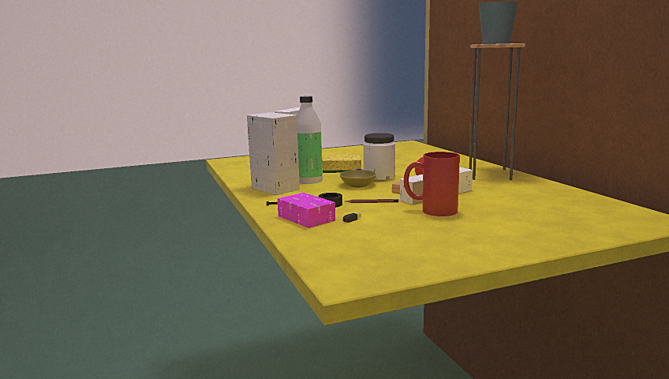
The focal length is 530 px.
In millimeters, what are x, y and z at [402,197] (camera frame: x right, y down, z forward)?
(140, 15, 1090)

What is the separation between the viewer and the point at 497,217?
3.203 ft

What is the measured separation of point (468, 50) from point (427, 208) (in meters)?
0.759

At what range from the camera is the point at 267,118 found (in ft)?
3.717

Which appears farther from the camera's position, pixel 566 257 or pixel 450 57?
pixel 450 57

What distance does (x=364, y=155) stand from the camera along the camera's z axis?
1.270 meters

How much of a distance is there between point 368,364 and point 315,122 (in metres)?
0.994

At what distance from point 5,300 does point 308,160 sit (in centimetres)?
193.1

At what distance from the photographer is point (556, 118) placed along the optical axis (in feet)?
4.195

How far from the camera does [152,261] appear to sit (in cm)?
281.2

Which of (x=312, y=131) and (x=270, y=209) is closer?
(x=270, y=209)

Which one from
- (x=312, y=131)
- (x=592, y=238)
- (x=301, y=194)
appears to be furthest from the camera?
(x=312, y=131)

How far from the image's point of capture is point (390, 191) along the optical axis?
1.174 metres

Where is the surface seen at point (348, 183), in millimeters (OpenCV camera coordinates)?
(31, -13, 1207)

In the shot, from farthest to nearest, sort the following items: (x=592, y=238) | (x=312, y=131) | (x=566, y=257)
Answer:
(x=312, y=131), (x=592, y=238), (x=566, y=257)

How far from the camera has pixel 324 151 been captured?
5.460 feet

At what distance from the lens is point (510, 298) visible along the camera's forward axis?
1.520 meters

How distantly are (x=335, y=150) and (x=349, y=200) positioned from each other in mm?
601

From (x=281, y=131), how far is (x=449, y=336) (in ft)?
3.591

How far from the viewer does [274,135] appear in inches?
44.56

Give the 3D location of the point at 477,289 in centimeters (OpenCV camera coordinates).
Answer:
(20.0, 14.0, 74.2)

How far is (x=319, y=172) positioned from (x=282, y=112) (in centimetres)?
16.9
